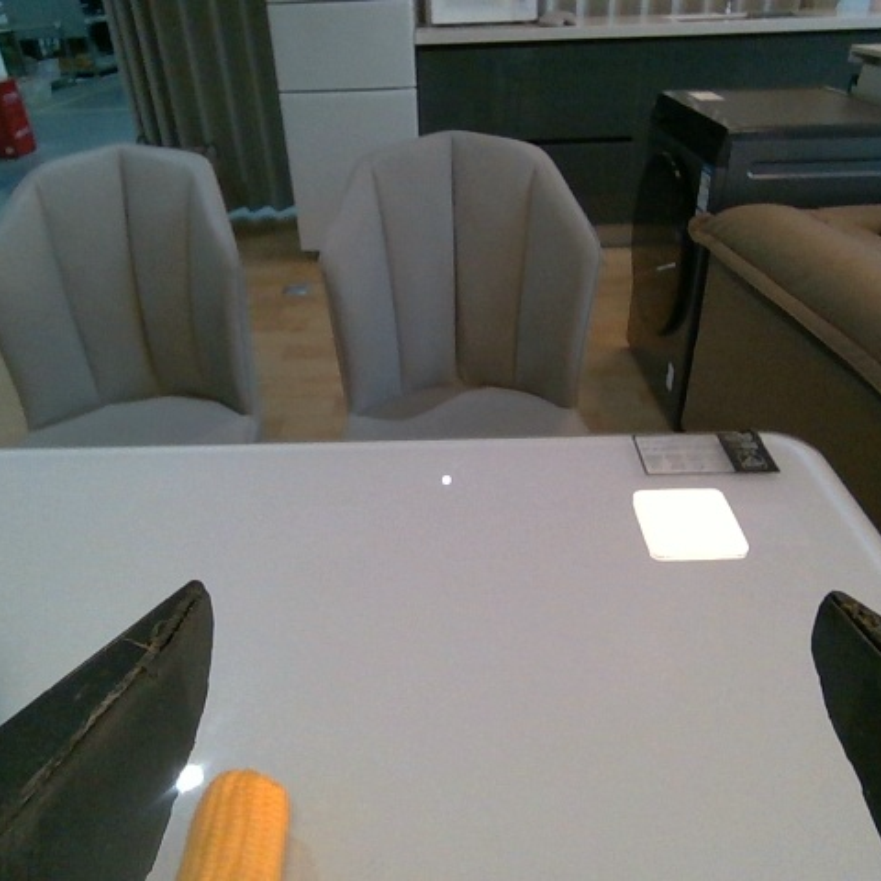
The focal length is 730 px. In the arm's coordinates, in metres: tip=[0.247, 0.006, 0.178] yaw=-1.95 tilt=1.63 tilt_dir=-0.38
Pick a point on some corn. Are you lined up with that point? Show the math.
Corn: at (237, 834)
Where the gripper would land if lowered vertically: below the picture
Gap right in the picture: about -0.127 m
Gap up in the picture: about 0.166 m
Picture right, in the arm's axes = (cos(yaw), sin(yaw)) = (cos(-1.95), sin(-1.95)) = (-0.370, -0.929)
Picture up, in the arm's axes = (-sin(yaw), cos(yaw)) = (0.929, -0.370)
Move = gap right * picture right + gap up * picture up = -0.127 * (-0.370, -0.929) + 0.166 * (0.929, -0.370) = (0.201, 0.057) m
Goal = tip + move = (0.247, 0.006) + (0.201, 0.057) = (0.448, 0.063) m
Distance to move = sqrt(0.201^2 + 0.057^2) = 0.209 m
Lined up (within 0.02 m)? 0.209 >= 0.02, so no
